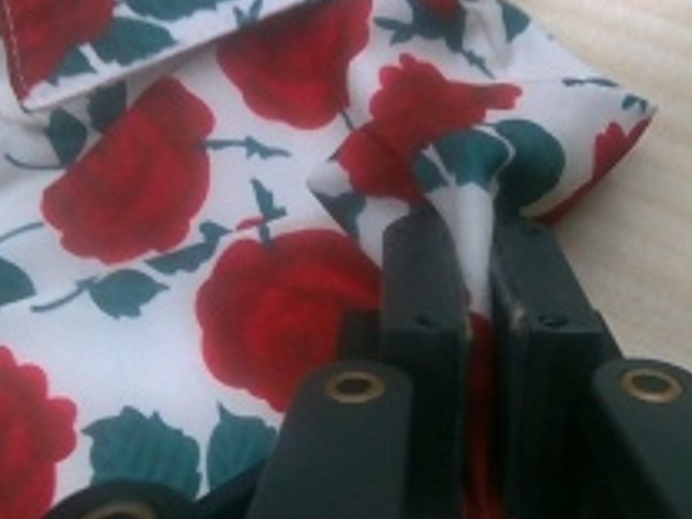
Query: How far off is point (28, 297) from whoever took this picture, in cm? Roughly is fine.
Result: 12 centimeters
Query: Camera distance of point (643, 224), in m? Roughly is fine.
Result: 0.12 meters
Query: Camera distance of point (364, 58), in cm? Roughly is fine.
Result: 13 centimeters
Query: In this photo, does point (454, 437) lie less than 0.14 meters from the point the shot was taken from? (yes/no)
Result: yes
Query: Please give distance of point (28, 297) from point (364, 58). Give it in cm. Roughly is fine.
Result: 7 centimeters
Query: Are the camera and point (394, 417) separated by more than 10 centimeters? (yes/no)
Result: no
